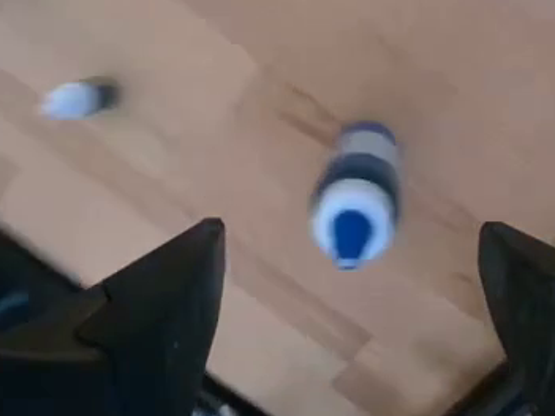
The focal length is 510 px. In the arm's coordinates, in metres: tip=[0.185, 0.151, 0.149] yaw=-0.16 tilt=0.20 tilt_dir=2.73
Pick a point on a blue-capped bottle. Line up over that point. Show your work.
Blue-capped bottle: pixel (353, 196)
Going straight down, the gripper lands at: (387, 90)
Error right in the image ≈ -0.007 m
Error up in the image ≈ -0.019 m
Image right, in the arm's axes = (cos(yaw), sin(yaw)) = (cos(-0.16), sin(-0.16)) = (0.987, -0.159)
Image up, in the arm's axes = (-sin(yaw), cos(yaw)) = (0.159, 0.987)
Move = error right × image right + error up × image up = -0.007 × (0.987, -0.159) + (-0.019) × (0.159, 0.987) = (-0.010, -0.018) m
New position = tip + move = (0.185, 0.151) + (-0.010, -0.018) = (0.175, 0.133) m
Length of the move = √((-0.010)² + (-0.018)²) = 0.021 m
Already lined up (within 0.02 m)? 0.021 ≥ 0.02, so no
